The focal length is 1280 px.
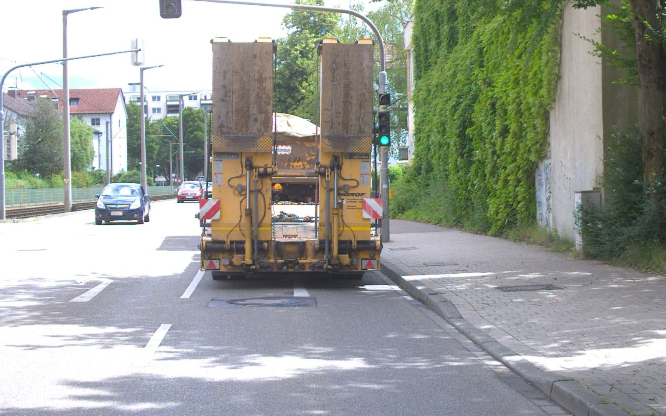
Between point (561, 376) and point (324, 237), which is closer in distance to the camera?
point (561, 376)

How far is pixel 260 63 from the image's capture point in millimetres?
17231

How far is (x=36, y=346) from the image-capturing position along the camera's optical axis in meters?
12.1

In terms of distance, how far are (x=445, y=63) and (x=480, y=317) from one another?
3010cm

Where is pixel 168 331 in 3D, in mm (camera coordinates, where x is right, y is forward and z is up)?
(-1706, 13329, -1275)

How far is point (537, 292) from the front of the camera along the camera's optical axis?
15995 millimetres

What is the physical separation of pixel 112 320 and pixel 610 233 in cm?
887

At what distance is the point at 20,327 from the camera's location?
44.6ft

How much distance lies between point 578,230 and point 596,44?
3704 mm

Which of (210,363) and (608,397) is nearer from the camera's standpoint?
(608,397)

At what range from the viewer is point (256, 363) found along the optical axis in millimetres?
11132

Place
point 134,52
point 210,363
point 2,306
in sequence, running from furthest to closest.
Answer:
point 134,52
point 2,306
point 210,363

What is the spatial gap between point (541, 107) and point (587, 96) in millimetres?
3324

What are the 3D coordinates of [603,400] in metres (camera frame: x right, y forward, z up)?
(1.78, 8.45, -1.26)

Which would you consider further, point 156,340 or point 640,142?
point 640,142

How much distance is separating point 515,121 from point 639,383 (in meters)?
19.8

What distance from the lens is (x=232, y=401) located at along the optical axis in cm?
906

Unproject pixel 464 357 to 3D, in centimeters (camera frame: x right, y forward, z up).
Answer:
(118, 1157, -134)

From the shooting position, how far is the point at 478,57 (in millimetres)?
34958

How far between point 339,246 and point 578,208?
769cm

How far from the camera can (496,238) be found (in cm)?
2947

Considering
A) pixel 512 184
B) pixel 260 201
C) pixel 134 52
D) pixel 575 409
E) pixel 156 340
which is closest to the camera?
pixel 575 409

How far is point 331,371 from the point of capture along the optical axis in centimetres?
1060
